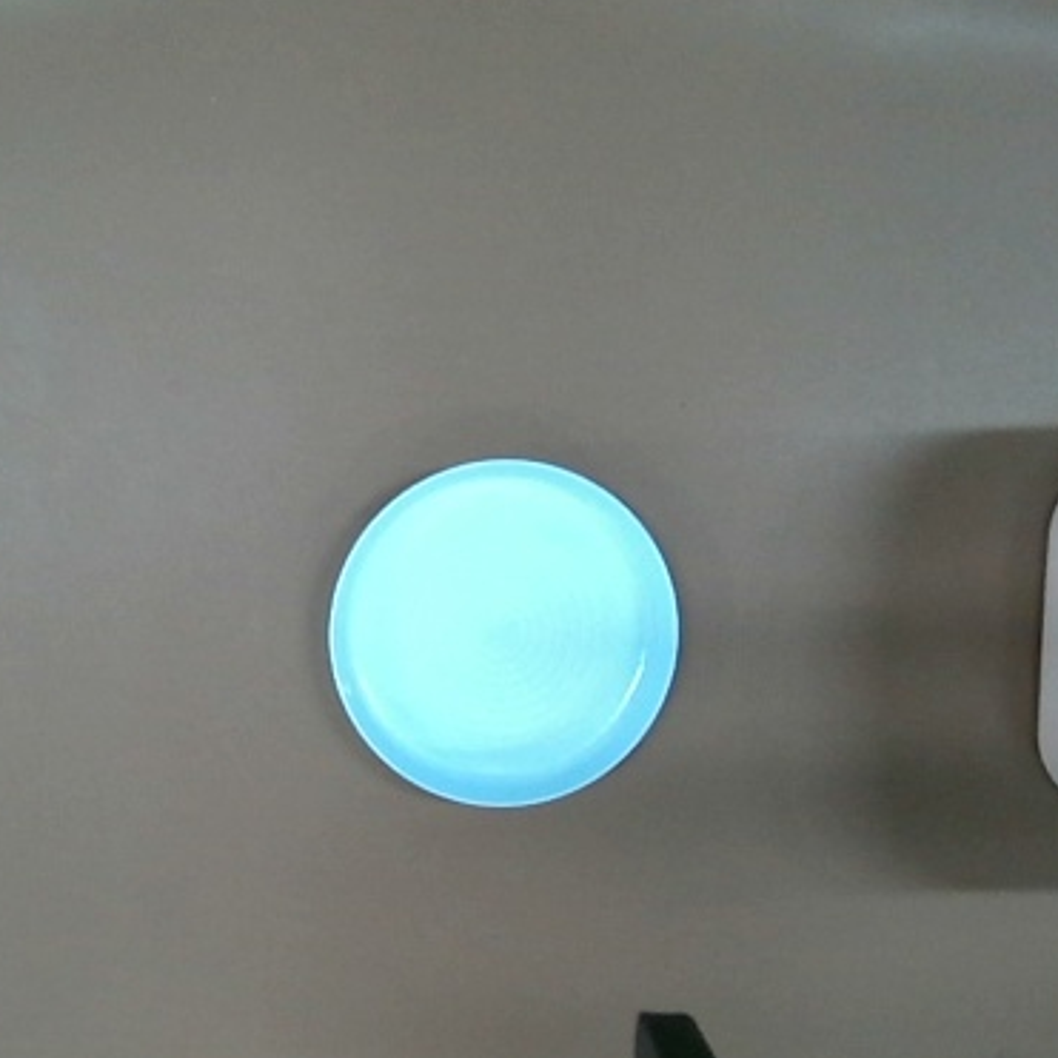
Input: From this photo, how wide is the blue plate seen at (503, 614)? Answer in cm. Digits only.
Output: 18
